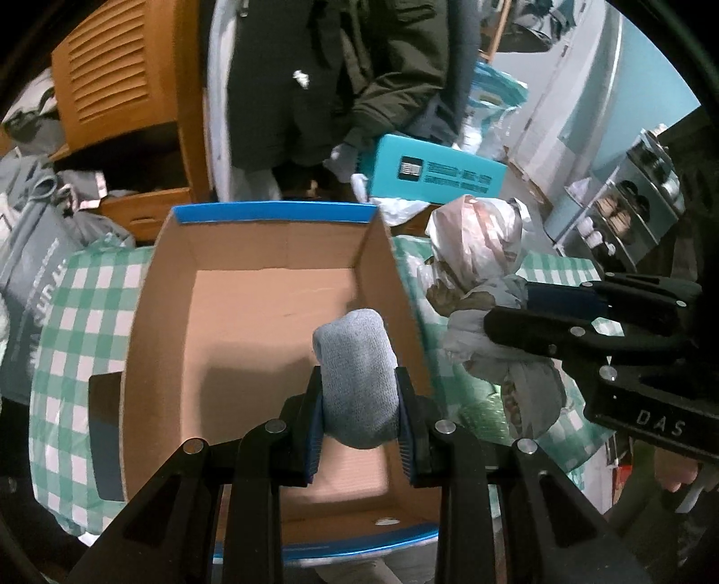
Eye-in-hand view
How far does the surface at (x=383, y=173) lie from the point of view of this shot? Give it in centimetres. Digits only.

51

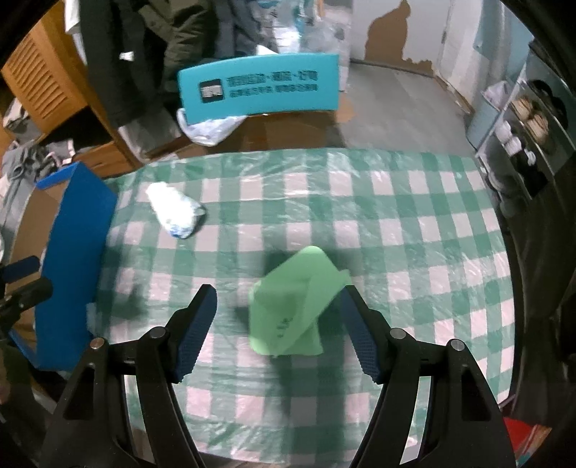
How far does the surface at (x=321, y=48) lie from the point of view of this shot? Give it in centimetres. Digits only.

36

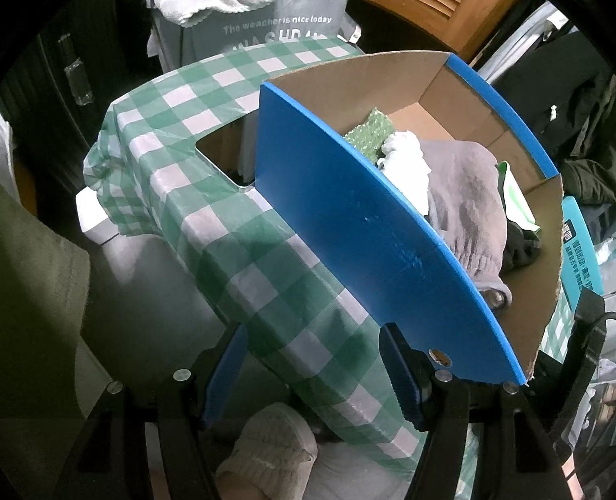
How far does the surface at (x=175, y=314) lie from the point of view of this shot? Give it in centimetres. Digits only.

51

